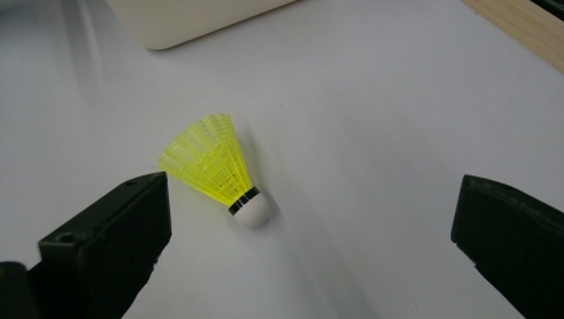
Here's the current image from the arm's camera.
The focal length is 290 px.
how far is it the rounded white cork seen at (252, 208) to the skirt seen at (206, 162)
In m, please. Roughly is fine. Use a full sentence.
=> A string stretched from the rounded white cork seen at (252, 208) to the skirt seen at (206, 162) would measure 0.04 meters.
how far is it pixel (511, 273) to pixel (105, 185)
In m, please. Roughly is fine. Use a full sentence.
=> A string stretched from pixel (511, 273) to pixel (105, 185) would measure 0.27 meters.
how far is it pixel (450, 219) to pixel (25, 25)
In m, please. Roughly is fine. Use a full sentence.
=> A string stretched from pixel (450, 219) to pixel (25, 25) would measure 0.50 meters.
